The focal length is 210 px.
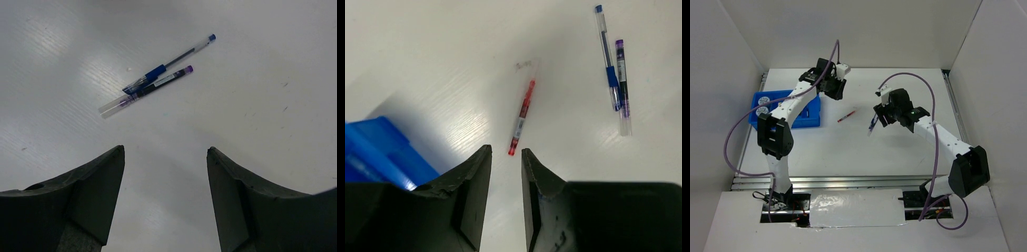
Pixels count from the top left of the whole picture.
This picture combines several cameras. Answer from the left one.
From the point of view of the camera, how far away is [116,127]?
28.6 centimetres

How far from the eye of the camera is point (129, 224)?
0.980 ft

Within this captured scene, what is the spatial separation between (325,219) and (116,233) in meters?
0.316

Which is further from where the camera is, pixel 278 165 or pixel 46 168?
pixel 278 165

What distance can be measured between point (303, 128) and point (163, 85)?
22.8 centimetres

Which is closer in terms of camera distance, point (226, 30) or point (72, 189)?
point (72, 189)

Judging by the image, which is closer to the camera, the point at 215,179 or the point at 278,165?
the point at 215,179

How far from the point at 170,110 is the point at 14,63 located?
21.2cm

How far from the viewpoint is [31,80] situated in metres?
0.269

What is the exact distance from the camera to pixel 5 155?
0.272 meters

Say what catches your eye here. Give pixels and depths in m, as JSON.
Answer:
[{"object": "blue pen", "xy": [167, 64], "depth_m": 0.285}]

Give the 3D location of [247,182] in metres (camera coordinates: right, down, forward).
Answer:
(0.030, 0.023, 0.082)

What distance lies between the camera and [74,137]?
0.281m

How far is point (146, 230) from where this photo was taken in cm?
30.2

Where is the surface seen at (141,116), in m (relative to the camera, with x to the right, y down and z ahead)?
(-0.044, -0.011, 0.289)

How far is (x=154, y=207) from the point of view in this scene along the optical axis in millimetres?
301

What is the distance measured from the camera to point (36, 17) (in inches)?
10.41

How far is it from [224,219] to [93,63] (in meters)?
0.257
